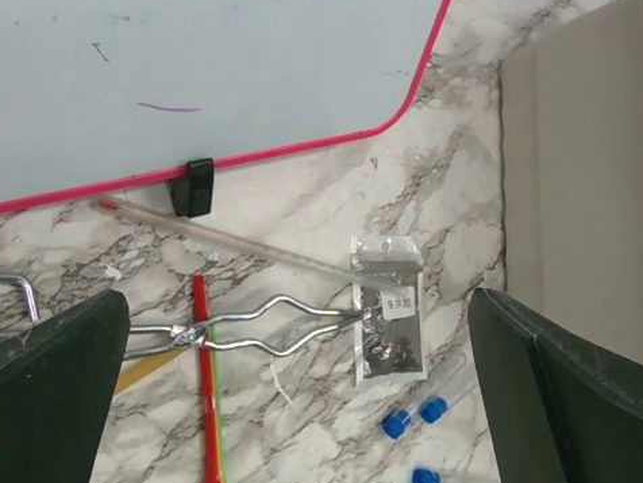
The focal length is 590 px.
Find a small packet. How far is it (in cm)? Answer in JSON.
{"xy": [385, 256], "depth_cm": 39.2}
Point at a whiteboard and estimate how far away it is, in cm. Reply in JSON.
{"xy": [19, 49], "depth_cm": 20.3}
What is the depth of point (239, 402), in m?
0.33
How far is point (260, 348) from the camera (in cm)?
32.4
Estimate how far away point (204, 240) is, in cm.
32.1
